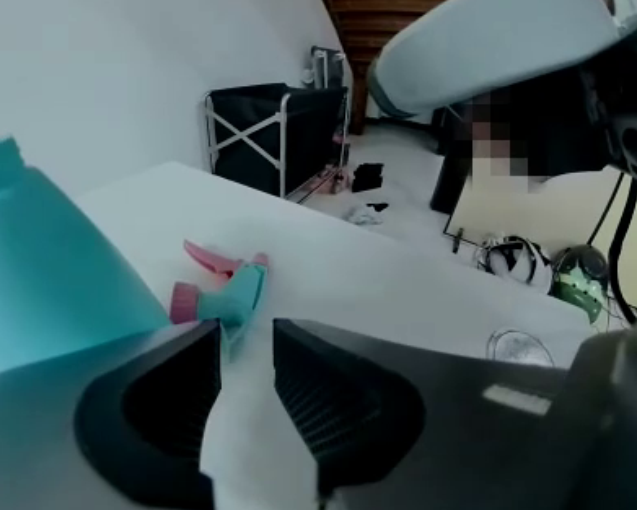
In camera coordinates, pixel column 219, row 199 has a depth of 28.8 cm.
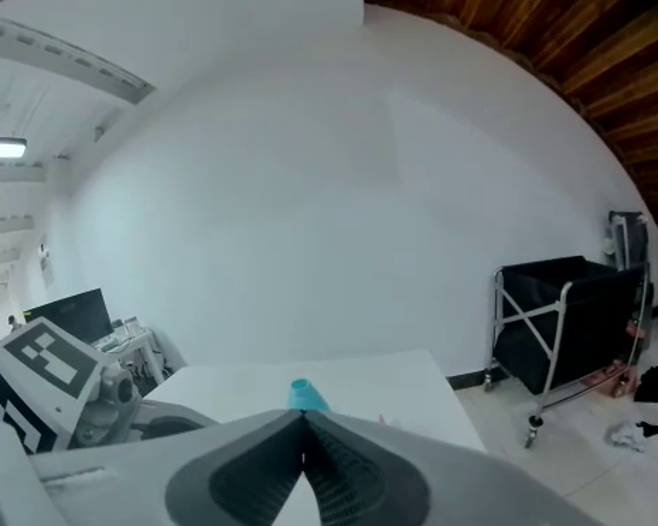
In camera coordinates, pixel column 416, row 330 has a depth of 119.6 cm.
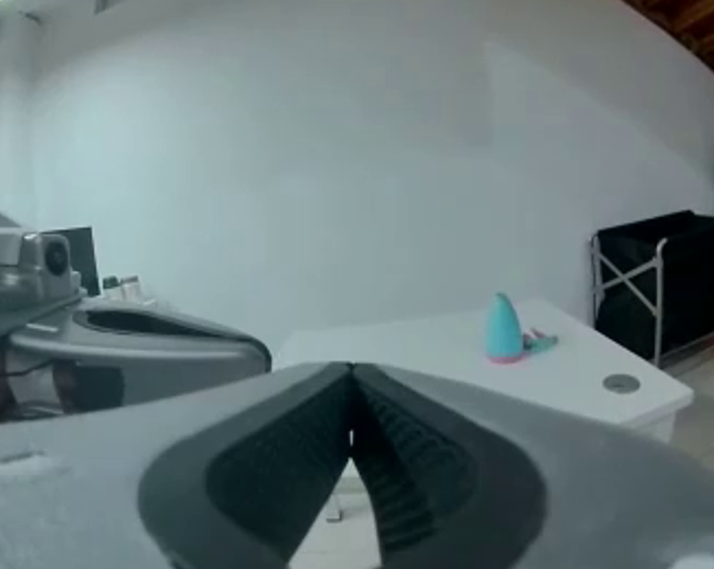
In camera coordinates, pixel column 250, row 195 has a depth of 162.4 cm.
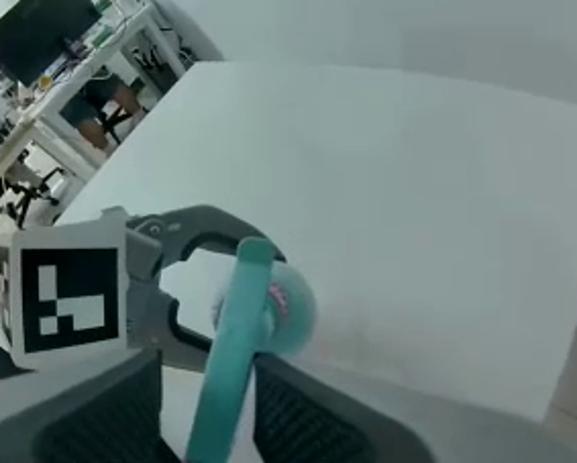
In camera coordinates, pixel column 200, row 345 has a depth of 22.7 cm.
